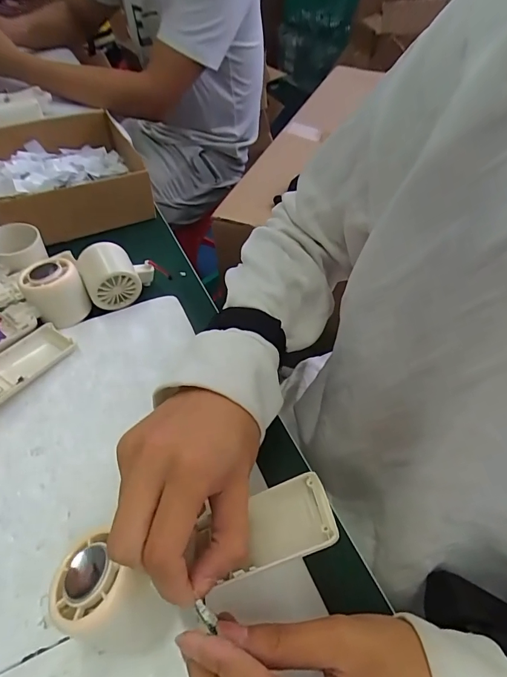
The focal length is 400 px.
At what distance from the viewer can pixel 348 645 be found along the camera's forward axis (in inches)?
7.70

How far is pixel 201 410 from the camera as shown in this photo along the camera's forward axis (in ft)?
0.761

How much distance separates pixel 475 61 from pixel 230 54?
2.437 feet

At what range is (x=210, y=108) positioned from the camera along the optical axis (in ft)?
2.817

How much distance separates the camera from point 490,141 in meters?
0.188

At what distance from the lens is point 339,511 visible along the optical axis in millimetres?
388

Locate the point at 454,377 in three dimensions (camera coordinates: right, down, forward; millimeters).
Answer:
(117, 23, 231)

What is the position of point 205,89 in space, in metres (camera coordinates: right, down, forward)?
(-0.099, -0.510, 0.813)

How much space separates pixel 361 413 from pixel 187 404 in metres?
0.149

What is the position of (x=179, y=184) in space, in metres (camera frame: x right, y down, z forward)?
(-0.176, -0.367, 0.947)

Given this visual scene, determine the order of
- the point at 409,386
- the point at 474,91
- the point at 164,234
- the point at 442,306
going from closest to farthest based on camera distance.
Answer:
1. the point at 474,91
2. the point at 442,306
3. the point at 409,386
4. the point at 164,234

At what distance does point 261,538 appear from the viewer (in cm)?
24.3

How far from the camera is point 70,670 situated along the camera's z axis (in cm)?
24.6

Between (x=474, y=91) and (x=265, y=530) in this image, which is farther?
(x=265, y=530)

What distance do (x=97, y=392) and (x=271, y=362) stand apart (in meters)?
0.182

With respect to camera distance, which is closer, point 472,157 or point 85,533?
point 472,157

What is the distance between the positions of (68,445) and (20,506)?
0.054 metres

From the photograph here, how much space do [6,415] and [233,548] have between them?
256 mm

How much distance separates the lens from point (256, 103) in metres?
0.933

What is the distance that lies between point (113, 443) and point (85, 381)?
0.073 meters

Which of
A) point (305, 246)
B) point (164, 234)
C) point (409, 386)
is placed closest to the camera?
point (409, 386)

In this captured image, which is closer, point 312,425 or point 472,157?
point 472,157

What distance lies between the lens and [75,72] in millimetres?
697
